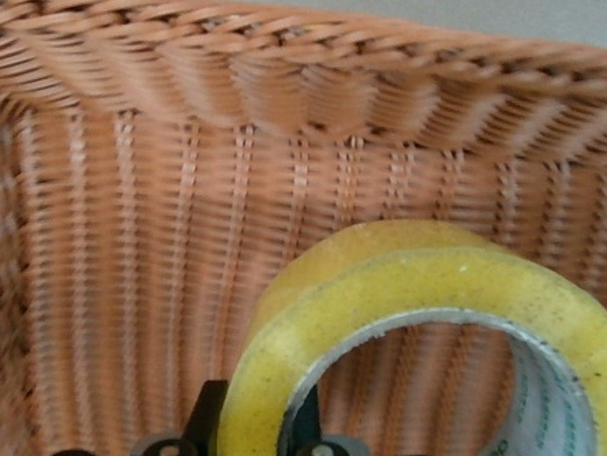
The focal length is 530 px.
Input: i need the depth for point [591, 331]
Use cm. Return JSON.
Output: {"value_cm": 12.7}
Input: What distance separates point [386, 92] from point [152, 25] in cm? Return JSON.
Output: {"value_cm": 7.8}
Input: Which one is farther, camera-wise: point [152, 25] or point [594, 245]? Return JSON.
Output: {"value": "point [594, 245]"}
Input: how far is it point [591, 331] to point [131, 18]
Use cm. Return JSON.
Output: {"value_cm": 15.1}
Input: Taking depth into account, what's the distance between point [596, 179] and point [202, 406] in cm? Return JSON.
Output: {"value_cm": 18.6}
